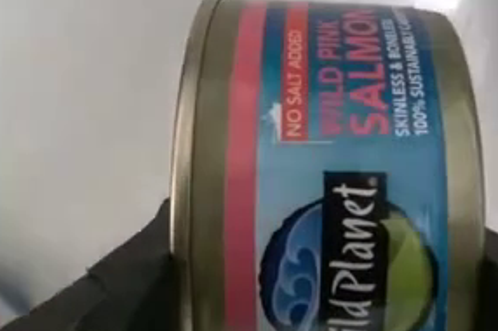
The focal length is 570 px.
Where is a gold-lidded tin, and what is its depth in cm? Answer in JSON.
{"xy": [328, 110], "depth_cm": 8.4}
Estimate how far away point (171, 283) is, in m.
0.081
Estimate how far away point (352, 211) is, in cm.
8.0
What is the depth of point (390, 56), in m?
0.090
